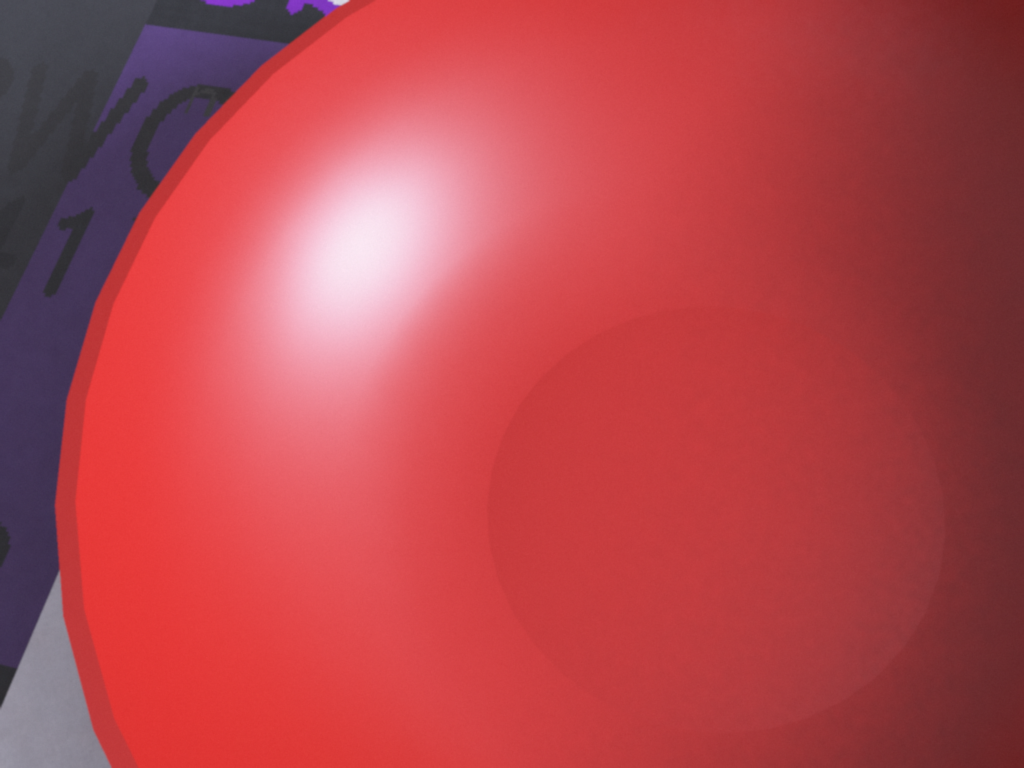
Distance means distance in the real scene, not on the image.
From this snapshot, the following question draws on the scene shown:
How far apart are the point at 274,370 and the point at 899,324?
113 mm

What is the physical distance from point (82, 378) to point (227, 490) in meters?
0.03

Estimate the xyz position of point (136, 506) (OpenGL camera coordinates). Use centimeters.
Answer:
(-5.7, -1.9, -19.0)

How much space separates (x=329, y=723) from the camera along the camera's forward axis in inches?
7.56

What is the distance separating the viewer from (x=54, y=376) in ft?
0.81

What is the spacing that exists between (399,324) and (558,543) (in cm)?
5.0

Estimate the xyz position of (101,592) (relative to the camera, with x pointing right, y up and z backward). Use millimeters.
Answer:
(-58, -29, -175)

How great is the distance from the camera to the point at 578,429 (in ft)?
0.74

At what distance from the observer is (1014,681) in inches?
7.68

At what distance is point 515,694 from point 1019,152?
0.418 feet

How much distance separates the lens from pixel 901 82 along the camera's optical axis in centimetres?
22.4

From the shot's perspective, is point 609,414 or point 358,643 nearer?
point 358,643

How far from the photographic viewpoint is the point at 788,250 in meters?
0.24

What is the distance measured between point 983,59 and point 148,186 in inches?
6.61

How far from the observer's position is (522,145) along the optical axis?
0.773ft

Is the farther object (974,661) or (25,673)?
(25,673)

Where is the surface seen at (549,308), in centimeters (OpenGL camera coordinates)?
(0.7, 1.4, -23.6)

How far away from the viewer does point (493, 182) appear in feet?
0.77

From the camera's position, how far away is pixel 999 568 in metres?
0.20

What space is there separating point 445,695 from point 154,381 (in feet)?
0.23

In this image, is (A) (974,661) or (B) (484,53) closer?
(A) (974,661)
